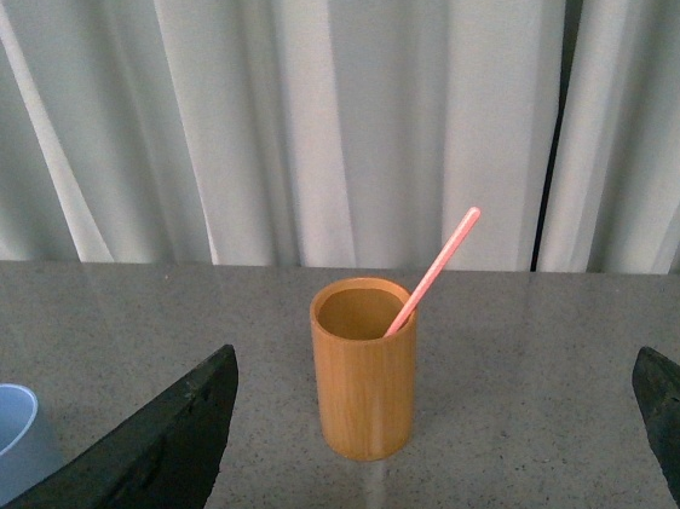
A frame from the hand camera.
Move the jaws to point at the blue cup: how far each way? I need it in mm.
left 233, down 192

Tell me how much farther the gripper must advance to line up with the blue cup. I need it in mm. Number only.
119

